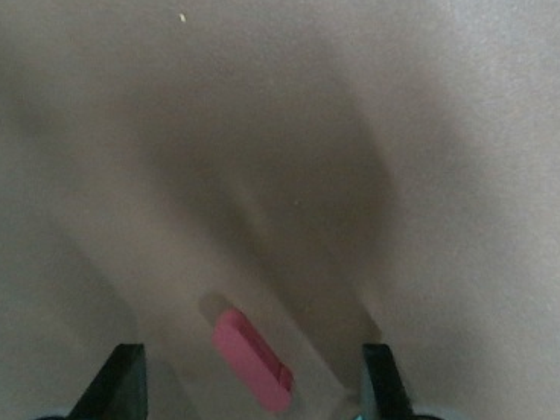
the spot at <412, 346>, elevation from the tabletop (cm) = 0.0
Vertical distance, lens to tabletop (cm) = 13.8
